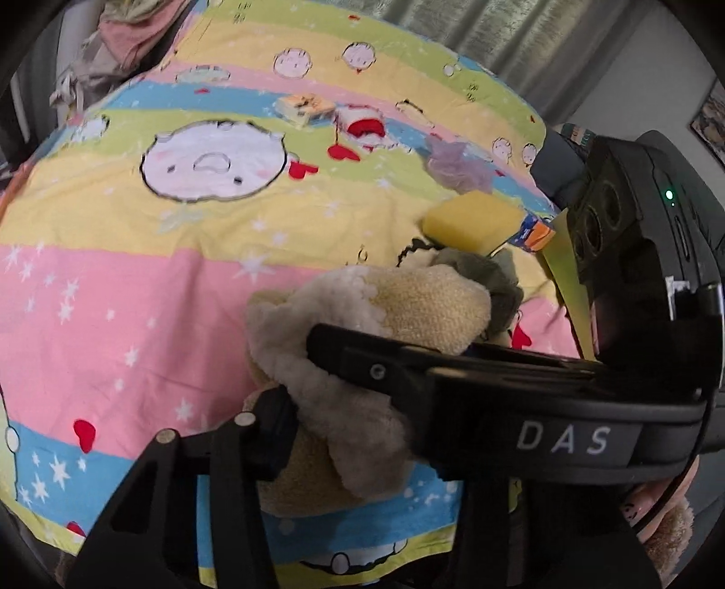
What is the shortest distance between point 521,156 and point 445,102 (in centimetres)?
30.0

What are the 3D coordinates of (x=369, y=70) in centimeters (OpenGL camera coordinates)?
(1.5, 47.0, -43.8)

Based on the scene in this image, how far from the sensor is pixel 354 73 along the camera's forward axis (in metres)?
0.433

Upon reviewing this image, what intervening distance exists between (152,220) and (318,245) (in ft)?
0.416

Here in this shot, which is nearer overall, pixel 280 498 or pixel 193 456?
pixel 193 456

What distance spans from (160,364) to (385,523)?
0.448 ft

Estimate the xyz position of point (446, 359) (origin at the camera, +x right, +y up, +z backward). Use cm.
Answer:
(2.2, -1.7, -7.0)

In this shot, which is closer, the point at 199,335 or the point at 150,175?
the point at 199,335

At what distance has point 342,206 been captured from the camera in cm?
23.1

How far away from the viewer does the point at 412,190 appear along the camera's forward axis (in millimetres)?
291

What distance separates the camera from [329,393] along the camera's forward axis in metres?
0.094

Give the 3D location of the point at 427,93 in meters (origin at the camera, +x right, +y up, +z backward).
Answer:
(0.149, 0.467, -0.500)

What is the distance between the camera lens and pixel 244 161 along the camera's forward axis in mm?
218

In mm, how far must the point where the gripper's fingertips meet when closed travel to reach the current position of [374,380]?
50

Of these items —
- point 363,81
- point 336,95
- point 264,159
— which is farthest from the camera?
point 363,81

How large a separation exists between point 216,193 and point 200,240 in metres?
0.052

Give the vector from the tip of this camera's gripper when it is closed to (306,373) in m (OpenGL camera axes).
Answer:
(-0.020, 0.007, 0.033)

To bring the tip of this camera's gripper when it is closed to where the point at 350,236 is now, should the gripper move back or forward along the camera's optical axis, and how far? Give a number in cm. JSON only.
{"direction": "forward", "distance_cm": 8.3}

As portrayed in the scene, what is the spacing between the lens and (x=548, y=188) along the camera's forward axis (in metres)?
0.771

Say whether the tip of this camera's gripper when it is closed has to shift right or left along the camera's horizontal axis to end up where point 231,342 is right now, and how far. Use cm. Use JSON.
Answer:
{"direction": "left", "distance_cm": 6.8}

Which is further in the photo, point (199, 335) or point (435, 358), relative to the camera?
point (199, 335)

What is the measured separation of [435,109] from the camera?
52.8cm

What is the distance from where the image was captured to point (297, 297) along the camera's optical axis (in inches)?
4.48

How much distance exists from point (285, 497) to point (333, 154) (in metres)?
0.302

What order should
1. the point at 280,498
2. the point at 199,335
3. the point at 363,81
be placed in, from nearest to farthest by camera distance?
the point at 280,498, the point at 199,335, the point at 363,81

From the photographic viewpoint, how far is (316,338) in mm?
100

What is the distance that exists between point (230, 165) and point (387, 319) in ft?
0.672
